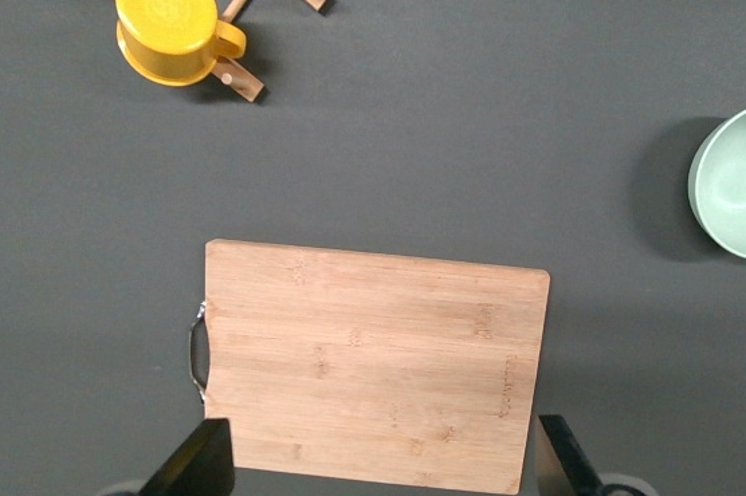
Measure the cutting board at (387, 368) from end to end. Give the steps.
True size: about 32.5 cm
Edge pixels: (210, 351), (534, 383)
Apparent size = sqrt((534 - 210)^2 + (383 - 351)^2) = 326 px
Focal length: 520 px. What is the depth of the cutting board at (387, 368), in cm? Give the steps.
Distance = focal length * true size / apparent size = 520 * 32.5 / 326 = 51.8 cm
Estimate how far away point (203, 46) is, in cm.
38.4
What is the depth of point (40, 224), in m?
0.509
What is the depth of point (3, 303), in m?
0.526
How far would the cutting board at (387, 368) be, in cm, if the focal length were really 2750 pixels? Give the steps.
Distance = focal length * true size / apparent size = 2750 * 32.5 / 326 = 274.2 cm
